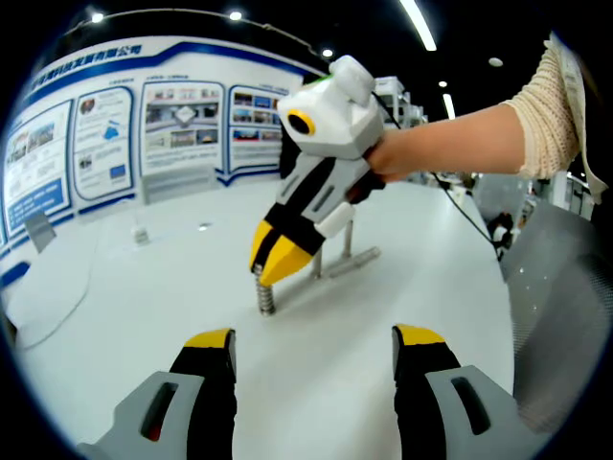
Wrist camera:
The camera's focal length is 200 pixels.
Input: Estimate the distance from the camera to the surface at (480, 257).
Output: Its depth is about 0.292 m.
Input: dist the surface at (459, 197) to the surface at (269, 341)?
Output: Around 1.036 m.
Input: The surface at (238, 122) is how far from the camera?
Output: Depth: 1.981 m.
Input: What's the range from the camera to the surface at (459, 197)?
Output: Depth: 0.794 m.
